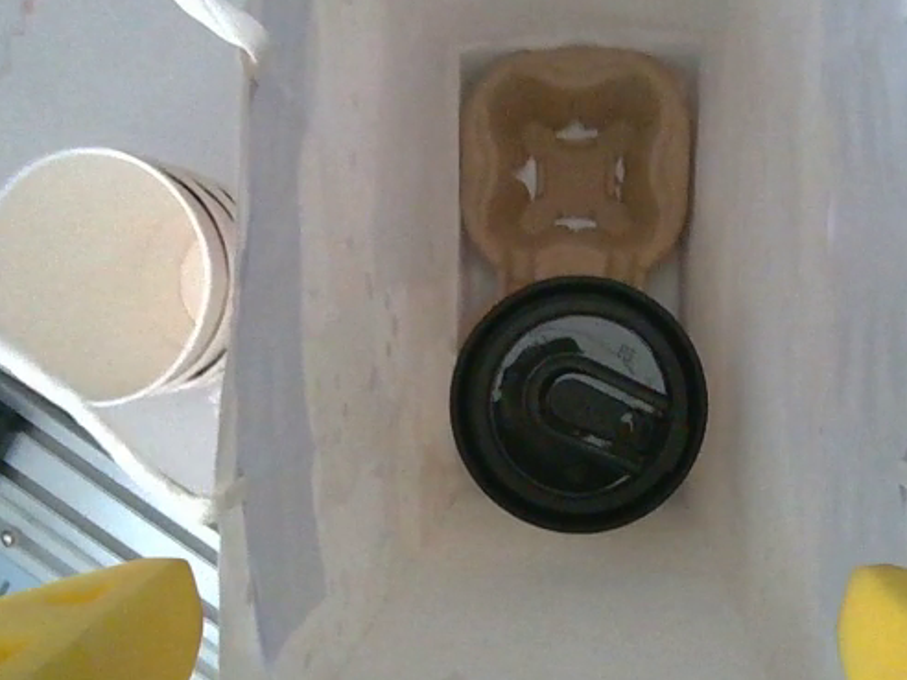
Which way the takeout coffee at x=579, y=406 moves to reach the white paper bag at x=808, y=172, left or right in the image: right.
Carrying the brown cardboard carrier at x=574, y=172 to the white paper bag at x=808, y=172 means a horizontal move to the right in the frame.
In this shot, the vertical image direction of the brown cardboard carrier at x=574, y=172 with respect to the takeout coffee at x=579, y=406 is up.
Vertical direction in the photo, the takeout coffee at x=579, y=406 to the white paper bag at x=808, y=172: up.
